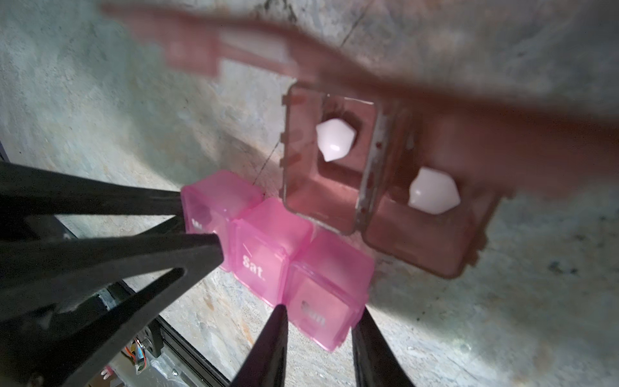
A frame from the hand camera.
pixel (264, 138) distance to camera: 4 inches
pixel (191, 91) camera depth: 4 inches
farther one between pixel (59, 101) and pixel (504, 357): pixel (59, 101)
